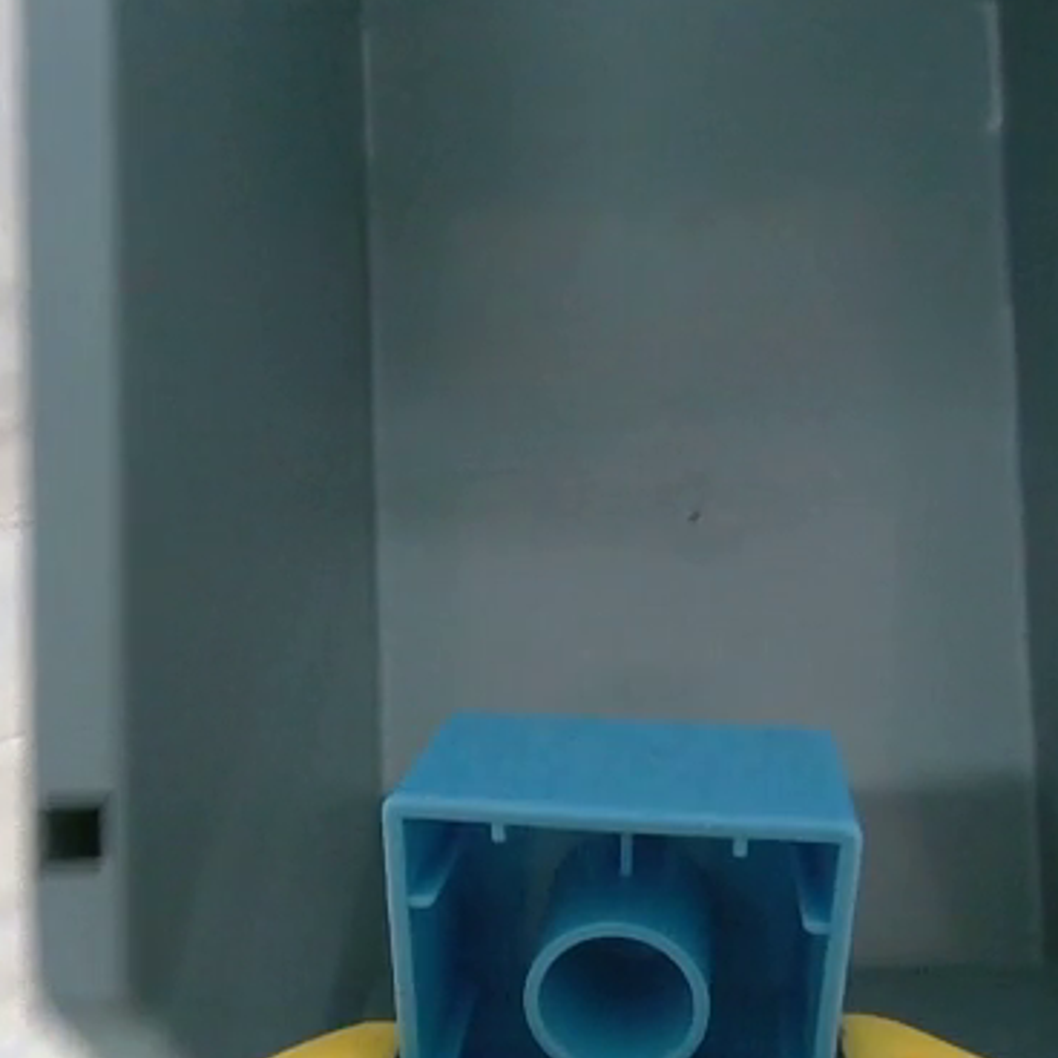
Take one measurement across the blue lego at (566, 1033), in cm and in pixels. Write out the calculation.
Real size ≈ 3.0 cm
Endpoints: (401, 1033), (838, 1033)
Apparent size = 838 - 401 = 437 px
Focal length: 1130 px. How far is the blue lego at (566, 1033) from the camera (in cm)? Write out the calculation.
Distance from the camera = focal length * real size / apparent size = 1130 * 3.0 / 437 = 7.8 cm
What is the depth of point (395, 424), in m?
0.23
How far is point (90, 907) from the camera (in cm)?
11.3
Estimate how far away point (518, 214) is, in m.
0.23
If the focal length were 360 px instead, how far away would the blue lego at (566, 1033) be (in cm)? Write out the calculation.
Distance from the camera = focal length * real size / apparent size = 360 * 3.0 / 437 = 2.5 cm
